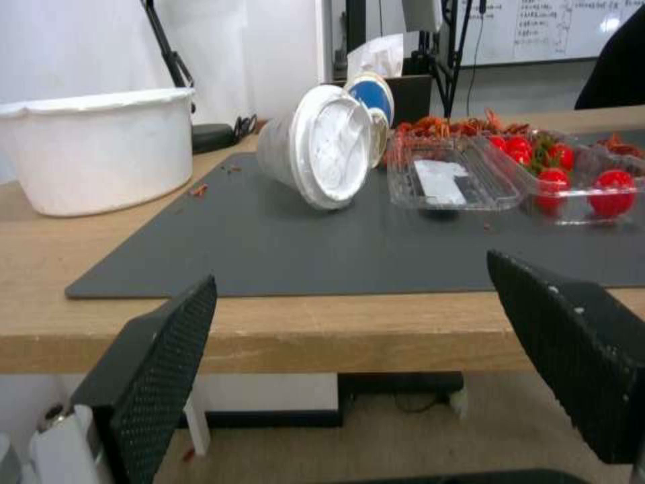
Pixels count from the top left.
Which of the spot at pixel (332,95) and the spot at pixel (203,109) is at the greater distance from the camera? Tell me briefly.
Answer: Farther: the spot at pixel (203,109)
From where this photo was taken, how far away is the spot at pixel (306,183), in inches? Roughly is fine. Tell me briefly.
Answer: Approximately 12 inches.
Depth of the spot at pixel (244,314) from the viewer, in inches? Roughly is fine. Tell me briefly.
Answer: Around 8 inches.
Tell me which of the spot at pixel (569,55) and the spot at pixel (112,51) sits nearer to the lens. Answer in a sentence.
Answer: That would be the spot at pixel (112,51).
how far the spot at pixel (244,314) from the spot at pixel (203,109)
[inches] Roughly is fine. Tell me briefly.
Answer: Approximately 28 inches.
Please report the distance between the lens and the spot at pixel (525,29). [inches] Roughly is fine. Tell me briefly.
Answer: Roughly 91 inches.
